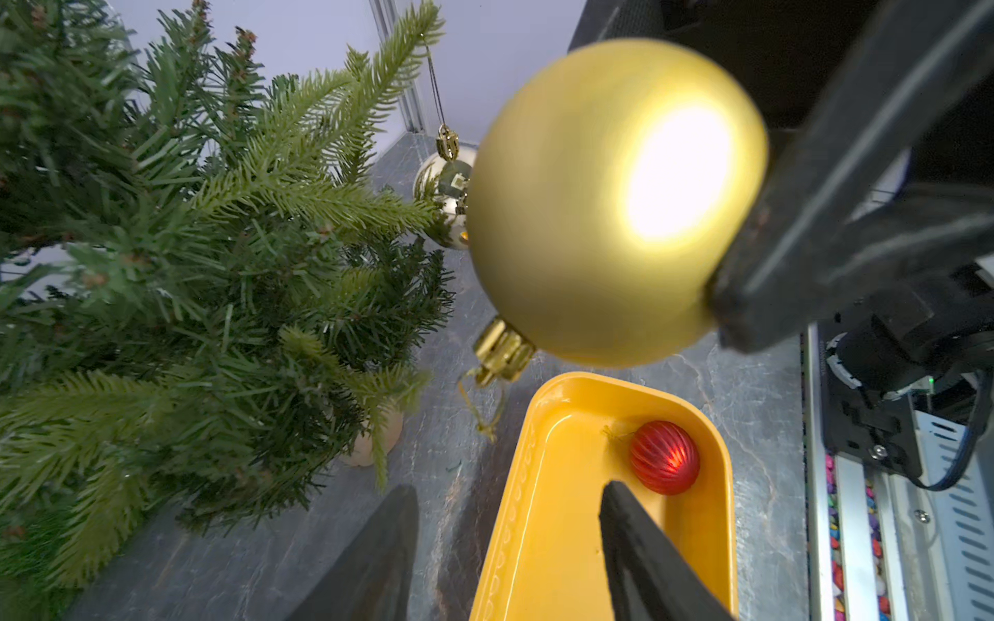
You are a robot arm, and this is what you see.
If the gripper traveled in a straight line from the camera to each object, which trip would be shorter, the shiny gold bauble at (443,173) or the red ornament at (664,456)?
the shiny gold bauble

To slide the red ornament away from the centre of the photo, which side of it should I push, left or right?
left

If a radar at the camera scanned the scene, which of the shiny gold bauble or the red ornament would give the shorter echo delay?
the shiny gold bauble

If a cover slid in from the right edge of the image, would the red ornament be hidden before or after the shiny gold bauble?
before

